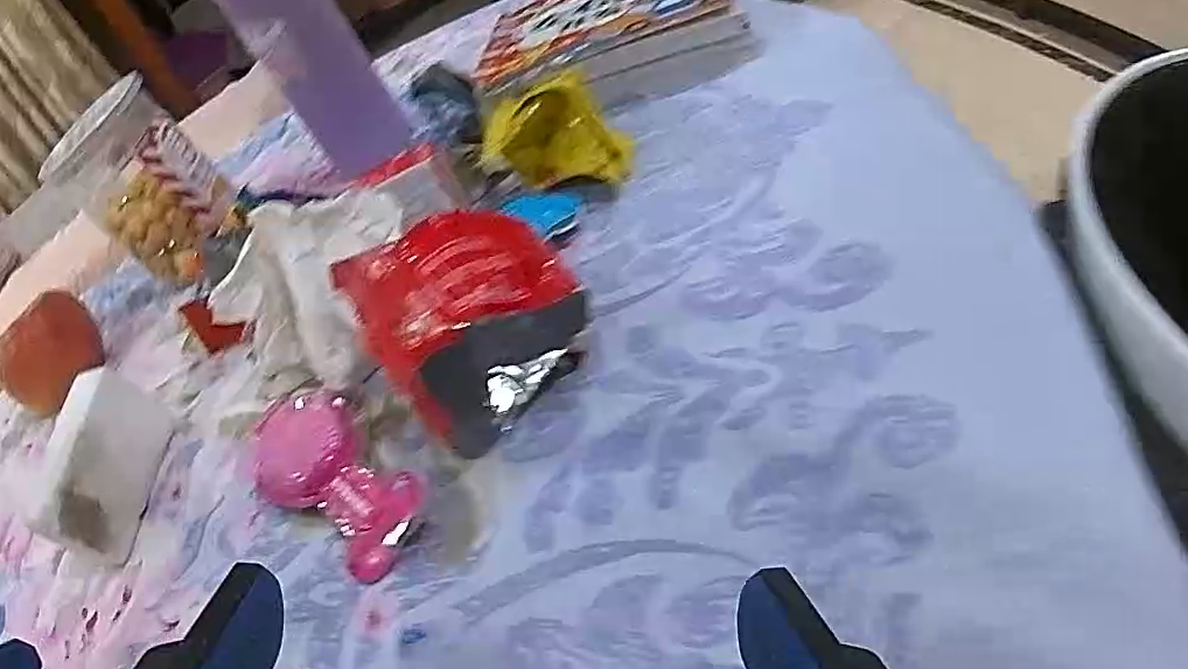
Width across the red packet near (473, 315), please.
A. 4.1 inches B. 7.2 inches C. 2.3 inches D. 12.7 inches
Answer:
C
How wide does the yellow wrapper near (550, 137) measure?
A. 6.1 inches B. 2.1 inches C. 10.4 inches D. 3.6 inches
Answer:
B
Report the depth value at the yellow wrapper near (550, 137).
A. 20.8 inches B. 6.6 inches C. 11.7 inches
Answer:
C
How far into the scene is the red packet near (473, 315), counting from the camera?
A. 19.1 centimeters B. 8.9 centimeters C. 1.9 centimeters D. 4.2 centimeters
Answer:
A
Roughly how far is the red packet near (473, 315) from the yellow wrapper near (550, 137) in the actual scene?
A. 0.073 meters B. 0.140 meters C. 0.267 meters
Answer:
B
